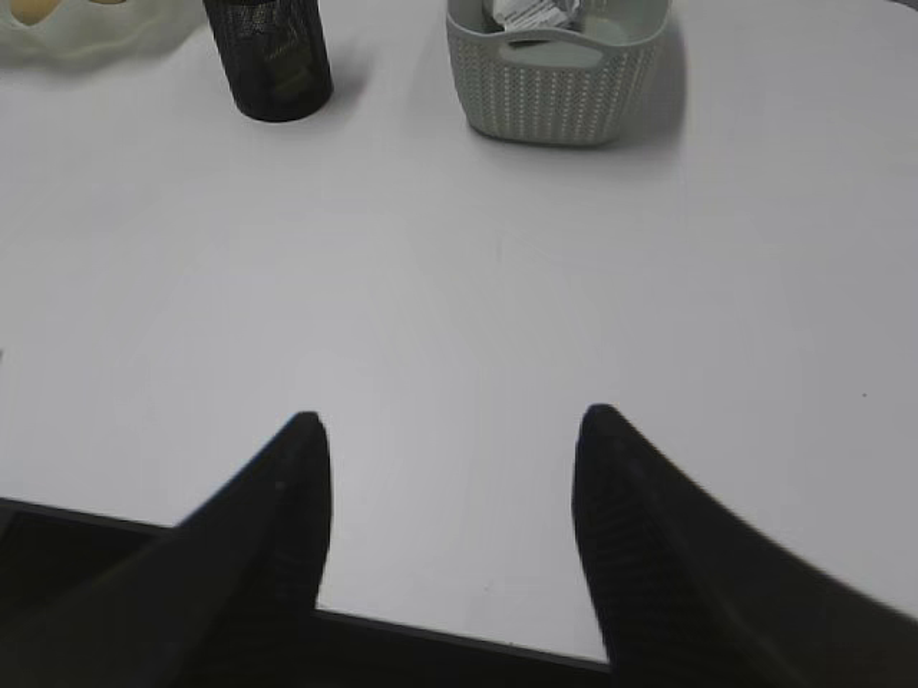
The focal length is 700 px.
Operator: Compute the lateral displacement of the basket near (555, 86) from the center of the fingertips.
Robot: 7.3 centimetres to the right or so.
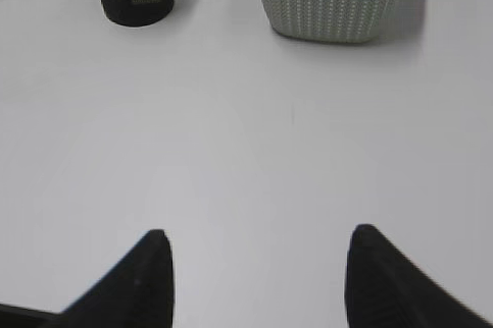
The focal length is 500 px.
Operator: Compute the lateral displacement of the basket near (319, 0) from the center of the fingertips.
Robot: 6.2 centimetres to the right or so.
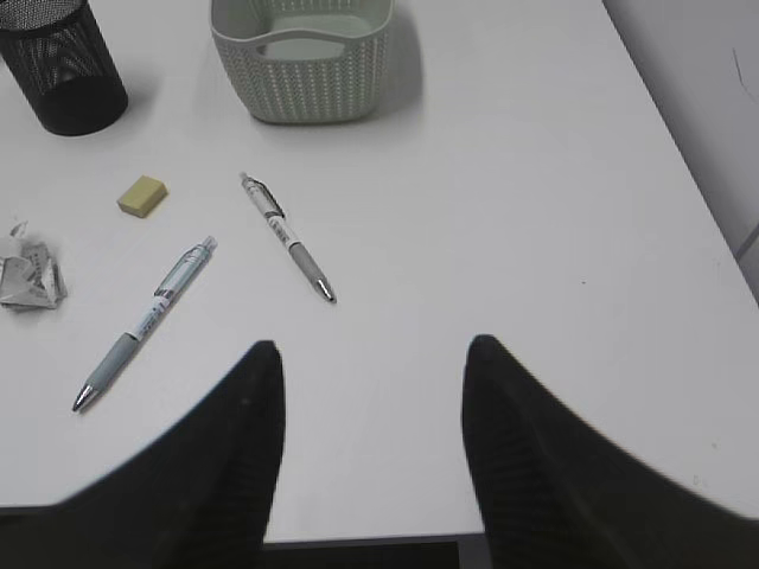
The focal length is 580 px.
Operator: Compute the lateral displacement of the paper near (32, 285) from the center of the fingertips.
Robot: 22.6 centimetres to the left or so.
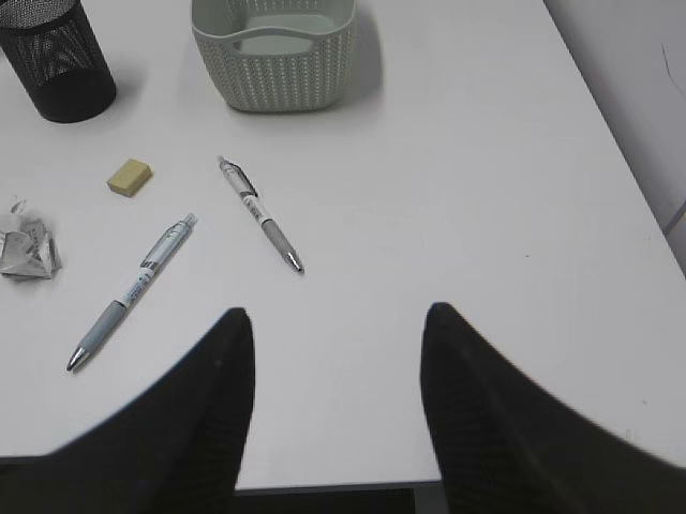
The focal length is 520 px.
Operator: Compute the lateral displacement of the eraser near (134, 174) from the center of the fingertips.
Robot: 17.0 centimetres to the left or so.
